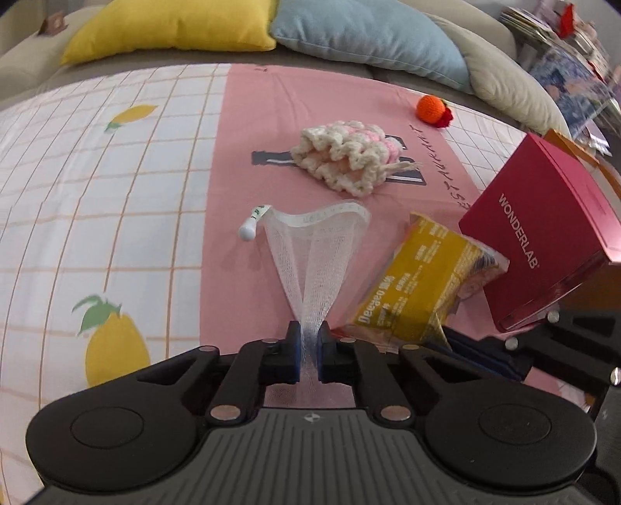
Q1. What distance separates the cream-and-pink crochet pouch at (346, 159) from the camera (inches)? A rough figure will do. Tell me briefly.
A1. It's roughly 9 in from the lens.

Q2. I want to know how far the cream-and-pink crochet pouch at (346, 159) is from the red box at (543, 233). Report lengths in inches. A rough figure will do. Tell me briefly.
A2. About 6 in.

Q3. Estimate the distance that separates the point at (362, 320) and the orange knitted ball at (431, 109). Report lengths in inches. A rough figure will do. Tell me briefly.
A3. About 13 in apart.

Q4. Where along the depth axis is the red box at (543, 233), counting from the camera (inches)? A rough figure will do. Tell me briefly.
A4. Somewhere near 6 in.

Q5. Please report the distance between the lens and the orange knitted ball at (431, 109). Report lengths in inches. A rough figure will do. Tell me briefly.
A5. The camera is 13 in from the orange knitted ball at (431, 109).

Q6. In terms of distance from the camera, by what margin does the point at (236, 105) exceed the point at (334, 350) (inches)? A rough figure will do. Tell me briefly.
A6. The point at (236, 105) is farther by 7 in.

